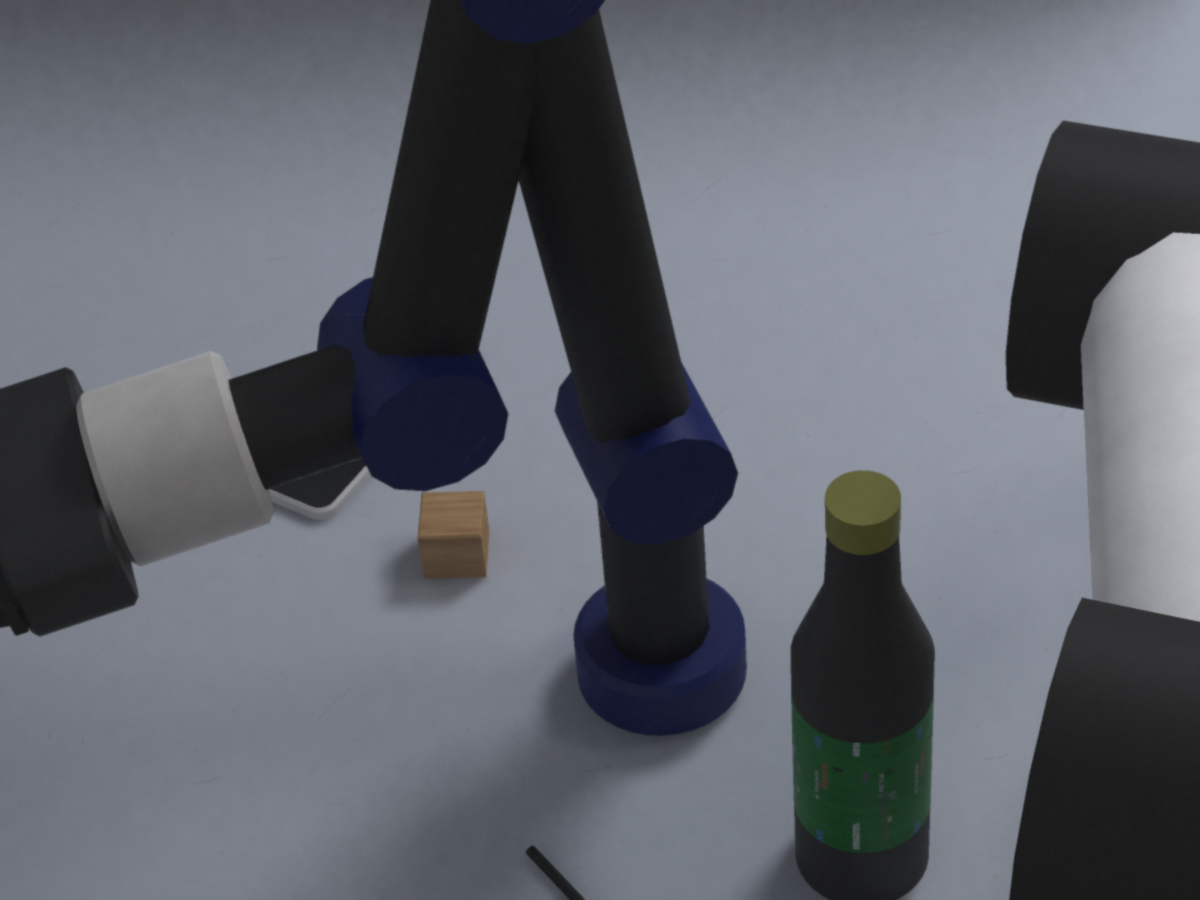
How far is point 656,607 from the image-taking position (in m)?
1.31

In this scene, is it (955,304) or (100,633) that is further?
(955,304)

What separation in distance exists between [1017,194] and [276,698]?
1.700 ft

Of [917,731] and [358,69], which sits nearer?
[917,731]

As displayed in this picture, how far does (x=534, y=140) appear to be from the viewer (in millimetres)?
1113

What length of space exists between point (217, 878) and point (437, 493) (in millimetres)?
230

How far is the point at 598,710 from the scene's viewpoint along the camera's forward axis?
1360 mm

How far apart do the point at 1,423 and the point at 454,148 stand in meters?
0.23

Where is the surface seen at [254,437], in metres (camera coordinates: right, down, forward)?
(-0.137, -0.005, 1.152)

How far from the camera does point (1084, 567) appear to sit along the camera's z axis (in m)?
1.42

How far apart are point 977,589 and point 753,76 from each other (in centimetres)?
42.0

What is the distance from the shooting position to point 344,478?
1478mm

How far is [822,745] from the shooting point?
121.1cm

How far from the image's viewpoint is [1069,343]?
1.07 m

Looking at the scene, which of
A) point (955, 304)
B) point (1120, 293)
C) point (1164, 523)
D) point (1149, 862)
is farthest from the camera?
point (955, 304)

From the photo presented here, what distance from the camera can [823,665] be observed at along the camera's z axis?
1.18 meters

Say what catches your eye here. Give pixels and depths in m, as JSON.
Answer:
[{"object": "block", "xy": [453, 534], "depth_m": 1.414}]

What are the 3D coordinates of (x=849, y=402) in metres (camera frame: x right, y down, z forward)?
(0.130, -0.025, 1.505)
